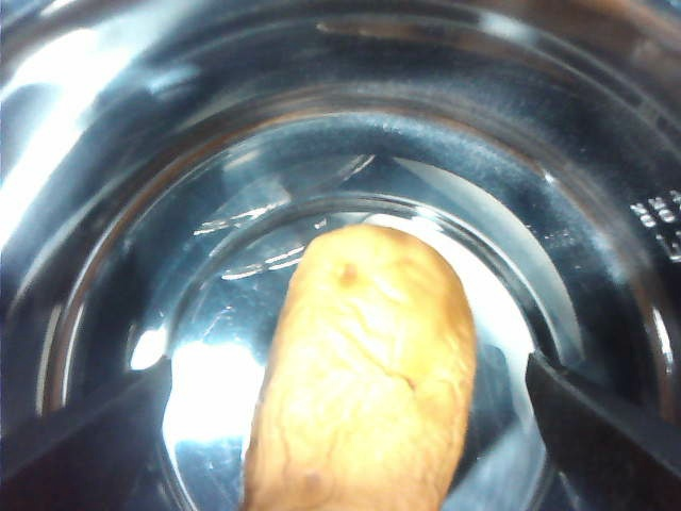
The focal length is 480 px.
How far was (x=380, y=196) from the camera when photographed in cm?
15.5

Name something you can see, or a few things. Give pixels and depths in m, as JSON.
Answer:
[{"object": "potato", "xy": [362, 373], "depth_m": 0.100}]

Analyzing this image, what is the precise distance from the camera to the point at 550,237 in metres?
0.14

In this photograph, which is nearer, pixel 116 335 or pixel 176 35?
pixel 176 35

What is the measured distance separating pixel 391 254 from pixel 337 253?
12 millimetres

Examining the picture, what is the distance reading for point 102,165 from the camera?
0.11 metres

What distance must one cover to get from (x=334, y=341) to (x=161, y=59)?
0.07 metres

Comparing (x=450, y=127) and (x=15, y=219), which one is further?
(x=450, y=127)

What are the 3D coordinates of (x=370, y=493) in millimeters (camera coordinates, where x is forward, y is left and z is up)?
(98, -4, -48)

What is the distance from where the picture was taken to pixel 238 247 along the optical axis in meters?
0.16

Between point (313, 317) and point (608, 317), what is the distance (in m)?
0.09

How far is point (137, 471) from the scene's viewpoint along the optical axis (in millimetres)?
96

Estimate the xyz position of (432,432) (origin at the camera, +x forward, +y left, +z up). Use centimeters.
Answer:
(10.0, -1.7, -3.7)

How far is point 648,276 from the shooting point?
0.406 feet

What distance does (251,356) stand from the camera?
160 millimetres

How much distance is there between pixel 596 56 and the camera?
3.63 inches

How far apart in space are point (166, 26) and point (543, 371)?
103mm

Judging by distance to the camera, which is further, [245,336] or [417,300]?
[245,336]
